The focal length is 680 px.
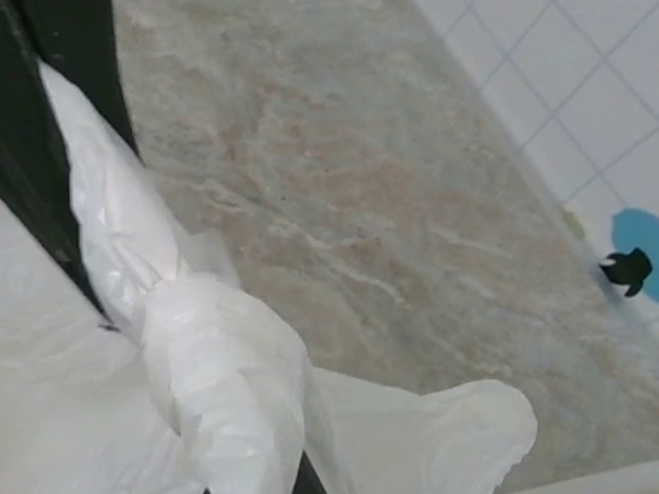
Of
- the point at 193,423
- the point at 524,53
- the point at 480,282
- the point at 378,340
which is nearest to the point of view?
the point at 193,423

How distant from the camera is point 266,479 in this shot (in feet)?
0.235

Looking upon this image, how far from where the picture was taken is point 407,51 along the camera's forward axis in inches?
27.38

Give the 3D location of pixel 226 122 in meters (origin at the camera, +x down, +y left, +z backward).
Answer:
(-0.101, 0.084, -0.547)

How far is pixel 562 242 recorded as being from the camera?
0.627 m

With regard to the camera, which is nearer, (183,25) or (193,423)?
(193,423)

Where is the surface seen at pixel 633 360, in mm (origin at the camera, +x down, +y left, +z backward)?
(91, -243, -581)

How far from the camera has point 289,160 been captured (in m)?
0.551

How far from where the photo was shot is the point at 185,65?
0.564m

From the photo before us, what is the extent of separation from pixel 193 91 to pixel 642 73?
0.374 m

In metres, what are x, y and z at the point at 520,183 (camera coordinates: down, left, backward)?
(-0.059, -0.174, -0.649)

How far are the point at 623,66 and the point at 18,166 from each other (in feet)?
2.006

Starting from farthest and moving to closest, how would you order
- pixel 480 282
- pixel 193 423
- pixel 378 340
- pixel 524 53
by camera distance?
1. pixel 524 53
2. pixel 480 282
3. pixel 378 340
4. pixel 193 423

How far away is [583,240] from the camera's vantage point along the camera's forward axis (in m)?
0.668

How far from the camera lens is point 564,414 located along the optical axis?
0.523 metres

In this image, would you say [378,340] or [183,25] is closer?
[378,340]

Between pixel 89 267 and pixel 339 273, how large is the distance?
42.3 cm

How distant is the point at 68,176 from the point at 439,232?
1.641 ft

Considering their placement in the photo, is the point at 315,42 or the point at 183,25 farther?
the point at 315,42

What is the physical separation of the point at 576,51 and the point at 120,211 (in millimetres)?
625

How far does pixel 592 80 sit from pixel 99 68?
61.5 centimetres

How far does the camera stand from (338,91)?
621 mm

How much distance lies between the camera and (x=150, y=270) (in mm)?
89
